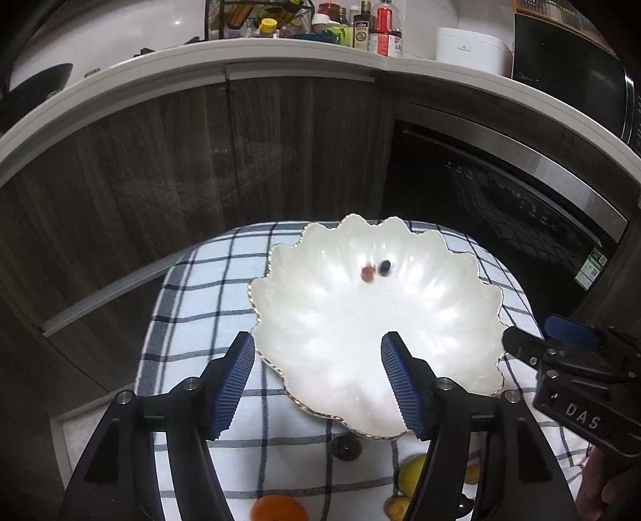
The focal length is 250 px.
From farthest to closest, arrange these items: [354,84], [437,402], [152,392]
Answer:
[354,84] → [152,392] → [437,402]

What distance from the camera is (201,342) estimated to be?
256 mm

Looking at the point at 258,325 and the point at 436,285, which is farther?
the point at 436,285

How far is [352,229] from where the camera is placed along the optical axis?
332 millimetres

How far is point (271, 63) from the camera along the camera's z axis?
317 mm

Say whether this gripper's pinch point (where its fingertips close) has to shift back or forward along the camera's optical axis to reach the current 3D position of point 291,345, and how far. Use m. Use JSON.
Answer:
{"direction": "forward", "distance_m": 0.111}

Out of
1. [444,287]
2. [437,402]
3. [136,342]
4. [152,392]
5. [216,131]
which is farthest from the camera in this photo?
[136,342]

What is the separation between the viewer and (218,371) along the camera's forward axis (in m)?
0.082

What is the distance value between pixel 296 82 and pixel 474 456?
2.057 ft

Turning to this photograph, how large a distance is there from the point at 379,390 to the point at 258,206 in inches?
16.88

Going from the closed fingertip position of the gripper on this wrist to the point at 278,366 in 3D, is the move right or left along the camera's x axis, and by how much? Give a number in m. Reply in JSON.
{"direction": "left", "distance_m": 0.032}

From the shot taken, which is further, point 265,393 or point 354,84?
point 354,84

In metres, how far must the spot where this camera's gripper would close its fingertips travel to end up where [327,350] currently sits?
0.136

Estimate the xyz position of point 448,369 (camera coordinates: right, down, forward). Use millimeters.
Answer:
(145, 107, 230)

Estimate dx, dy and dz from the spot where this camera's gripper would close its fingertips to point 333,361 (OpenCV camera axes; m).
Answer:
(0.017, 0.058, 0.117)

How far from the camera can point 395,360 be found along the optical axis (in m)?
0.096

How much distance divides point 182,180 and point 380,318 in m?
0.395

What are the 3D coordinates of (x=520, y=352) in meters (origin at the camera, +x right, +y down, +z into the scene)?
(0.129, 0.050, 0.111)

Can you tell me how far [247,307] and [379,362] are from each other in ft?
0.558

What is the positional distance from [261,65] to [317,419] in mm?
526

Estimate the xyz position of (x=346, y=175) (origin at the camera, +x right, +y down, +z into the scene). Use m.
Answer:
(0.074, -0.253, 0.598)

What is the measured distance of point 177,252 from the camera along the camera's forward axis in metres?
0.447

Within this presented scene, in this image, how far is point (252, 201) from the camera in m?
0.490

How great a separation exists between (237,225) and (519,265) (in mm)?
625

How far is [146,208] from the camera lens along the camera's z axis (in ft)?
1.156

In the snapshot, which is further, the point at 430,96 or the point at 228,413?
the point at 430,96

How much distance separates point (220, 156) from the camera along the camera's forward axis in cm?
38.8
